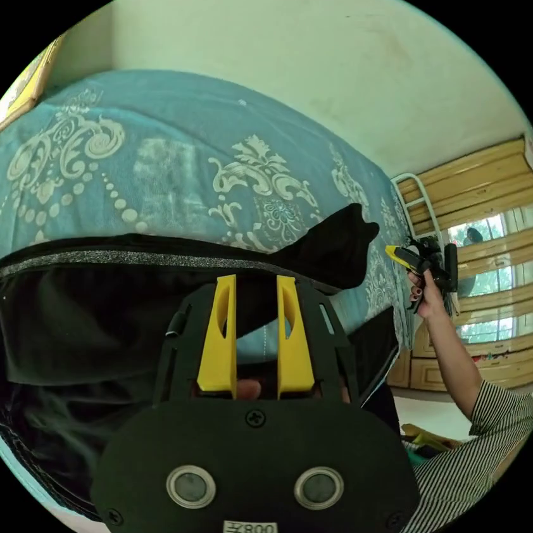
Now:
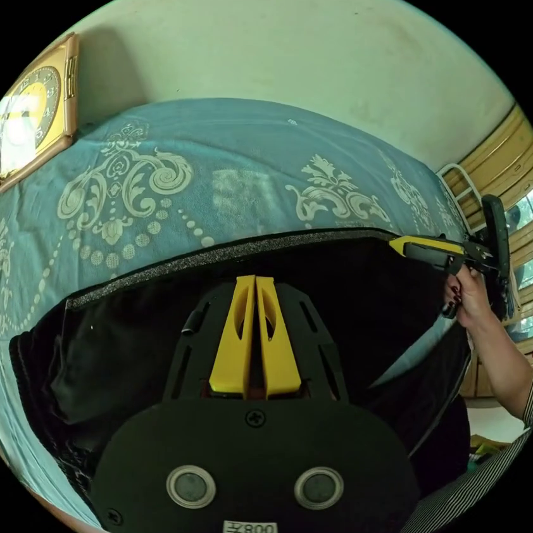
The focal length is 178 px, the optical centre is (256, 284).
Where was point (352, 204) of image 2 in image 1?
[277, 184]
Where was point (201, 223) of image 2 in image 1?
[118, 186]
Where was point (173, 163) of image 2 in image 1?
[110, 129]
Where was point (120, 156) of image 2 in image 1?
[69, 121]
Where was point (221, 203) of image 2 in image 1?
[141, 169]
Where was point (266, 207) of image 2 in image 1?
[183, 176]
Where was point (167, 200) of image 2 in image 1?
[95, 164]
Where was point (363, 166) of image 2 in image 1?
[303, 153]
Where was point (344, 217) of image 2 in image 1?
[264, 195]
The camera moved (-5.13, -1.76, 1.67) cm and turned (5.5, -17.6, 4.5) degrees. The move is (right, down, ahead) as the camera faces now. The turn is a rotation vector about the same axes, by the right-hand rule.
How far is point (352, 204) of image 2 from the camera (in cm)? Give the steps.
Same point in image 1: (277, 184)
Lens distortion: too large to triangulate
Depth ≈ 25.3 cm
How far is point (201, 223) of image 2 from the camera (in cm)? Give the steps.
Same point in image 1: (118, 186)
Lens distortion: too large to triangulate
Depth ≈ 18.3 cm
